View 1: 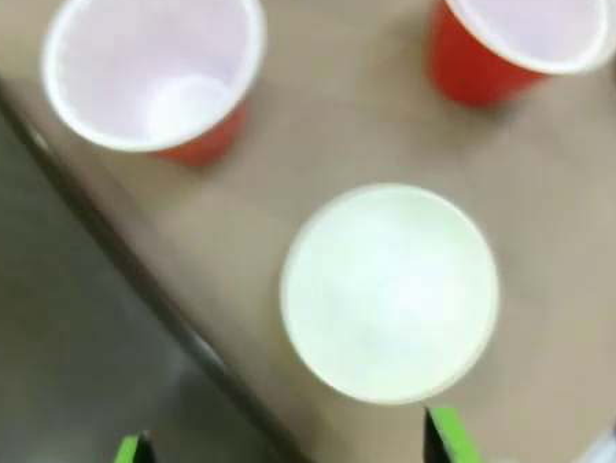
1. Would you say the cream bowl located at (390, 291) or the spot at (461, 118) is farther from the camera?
spot at (461, 118)
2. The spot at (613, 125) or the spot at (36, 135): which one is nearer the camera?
spot at (36, 135)
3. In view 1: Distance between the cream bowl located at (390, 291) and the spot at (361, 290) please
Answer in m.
0.015
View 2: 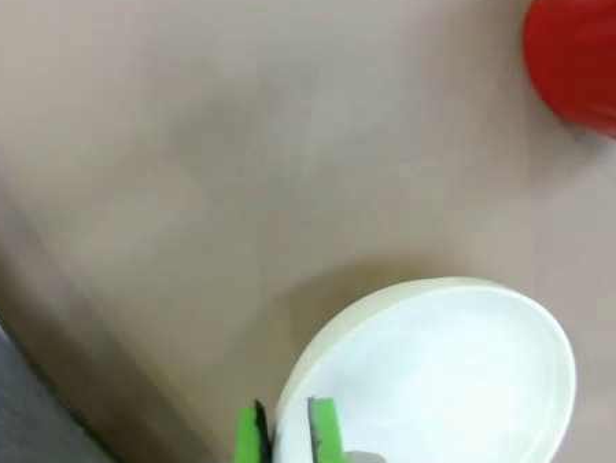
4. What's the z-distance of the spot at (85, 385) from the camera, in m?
0.176
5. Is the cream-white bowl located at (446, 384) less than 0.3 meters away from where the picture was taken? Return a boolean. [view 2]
true
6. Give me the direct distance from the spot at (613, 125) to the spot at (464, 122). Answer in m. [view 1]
0.125
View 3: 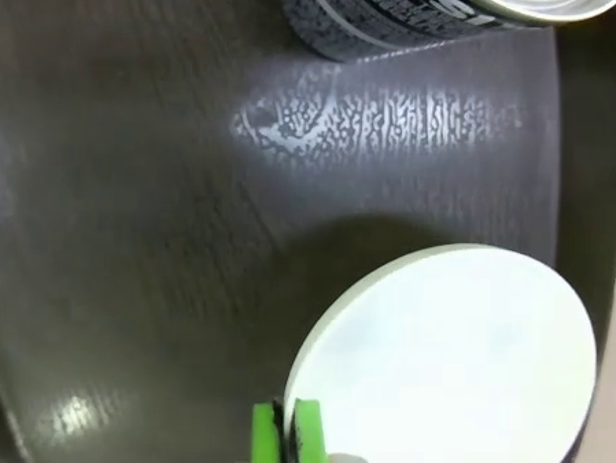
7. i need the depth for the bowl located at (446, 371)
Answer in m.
0.153
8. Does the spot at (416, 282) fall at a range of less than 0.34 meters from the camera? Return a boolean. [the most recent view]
true
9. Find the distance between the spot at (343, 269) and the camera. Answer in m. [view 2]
0.184
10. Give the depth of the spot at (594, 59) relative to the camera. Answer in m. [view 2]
0.134
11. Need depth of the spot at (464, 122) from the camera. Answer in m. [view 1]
0.309
